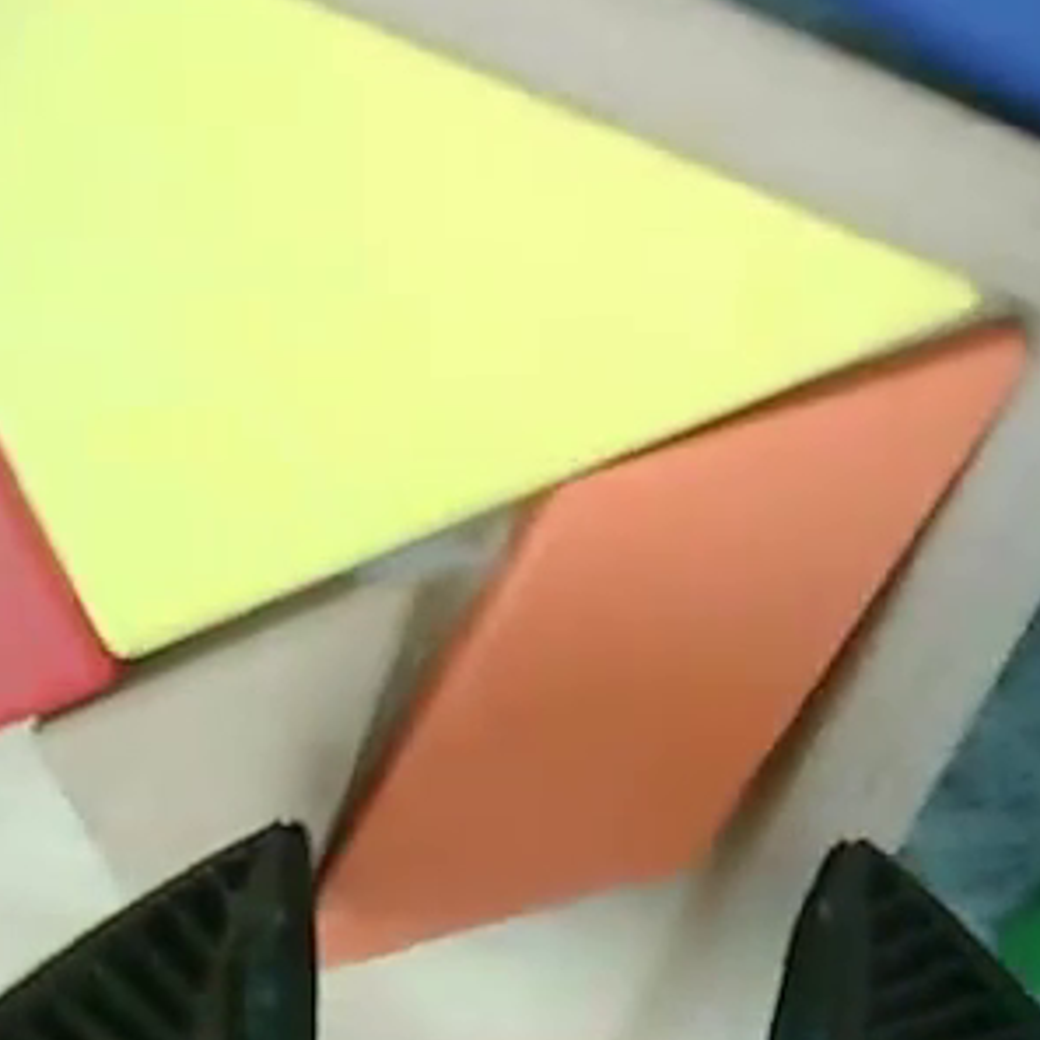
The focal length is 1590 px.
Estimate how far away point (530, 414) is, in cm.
12.1
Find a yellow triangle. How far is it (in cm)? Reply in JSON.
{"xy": [288, 295], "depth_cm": 11.8}
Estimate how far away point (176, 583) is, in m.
0.13
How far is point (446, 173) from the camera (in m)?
0.12
